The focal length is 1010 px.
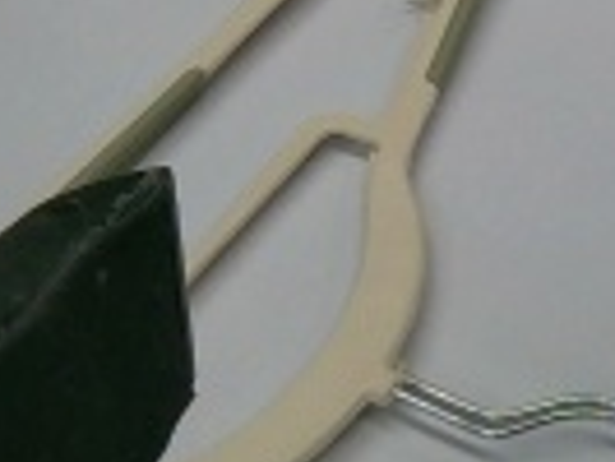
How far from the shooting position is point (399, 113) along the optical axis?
31.6 cm

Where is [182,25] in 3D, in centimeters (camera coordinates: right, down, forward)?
(-4.4, -7.5, 37.8)

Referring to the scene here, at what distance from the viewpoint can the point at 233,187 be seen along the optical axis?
315 mm

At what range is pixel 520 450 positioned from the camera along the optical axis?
233 millimetres

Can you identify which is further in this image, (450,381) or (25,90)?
(25,90)

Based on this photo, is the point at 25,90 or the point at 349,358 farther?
the point at 25,90

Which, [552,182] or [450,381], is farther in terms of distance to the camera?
[552,182]

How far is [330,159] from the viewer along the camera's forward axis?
1.031ft

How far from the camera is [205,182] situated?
0.319 meters

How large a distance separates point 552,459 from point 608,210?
78 mm

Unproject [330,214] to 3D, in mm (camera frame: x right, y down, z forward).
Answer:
(8, -5, 298)

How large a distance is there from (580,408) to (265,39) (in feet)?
0.610

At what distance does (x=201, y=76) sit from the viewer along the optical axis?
13.62 inches

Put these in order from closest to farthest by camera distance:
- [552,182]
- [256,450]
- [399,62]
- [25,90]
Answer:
[256,450]
[552,182]
[399,62]
[25,90]

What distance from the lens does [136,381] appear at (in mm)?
89

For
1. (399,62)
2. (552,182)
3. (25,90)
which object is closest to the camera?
(552,182)

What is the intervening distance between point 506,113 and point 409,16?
0.066 metres

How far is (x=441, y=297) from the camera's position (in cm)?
26.8

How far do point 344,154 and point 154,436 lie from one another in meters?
0.227

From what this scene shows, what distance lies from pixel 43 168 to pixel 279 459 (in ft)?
0.466

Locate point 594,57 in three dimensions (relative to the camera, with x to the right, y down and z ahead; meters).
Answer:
(0.094, -0.057, 0.318)

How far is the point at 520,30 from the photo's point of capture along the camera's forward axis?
336 millimetres
